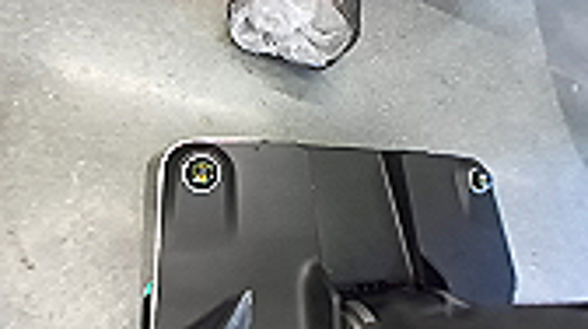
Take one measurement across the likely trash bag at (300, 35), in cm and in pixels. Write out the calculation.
Physical size ≈ 28.8 cm
Endpoints: (232, 35), (355, 35)
Size in pixels = 355 − 232 = 123 px
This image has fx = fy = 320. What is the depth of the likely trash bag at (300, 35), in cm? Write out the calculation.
Depth = focal length × physical size / size in pixels = 320 × 28.8 / 123 = 74.9 cm
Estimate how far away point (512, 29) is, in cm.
129.9
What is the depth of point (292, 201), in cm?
49.2
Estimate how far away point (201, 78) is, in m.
0.776
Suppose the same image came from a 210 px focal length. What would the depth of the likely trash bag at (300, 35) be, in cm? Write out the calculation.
Depth = focal length × physical size / size in pixels = 210 × 28.8 / 123 = 49.2 cm
